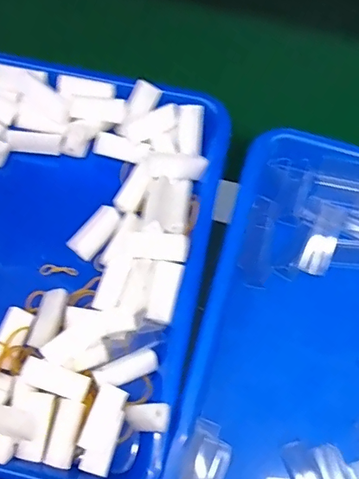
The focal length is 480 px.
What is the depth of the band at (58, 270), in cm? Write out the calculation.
Opposite edges: (38, 270), (78, 271)
Actual span ~ 3.1 cm
Span in pixels = sqrt((78 - 38)**2 + (271 - 270)**2) = 40 px
Depth = focal length * actual span / span in pixels = 480 * 3.1 / 40 = 37.2 cm
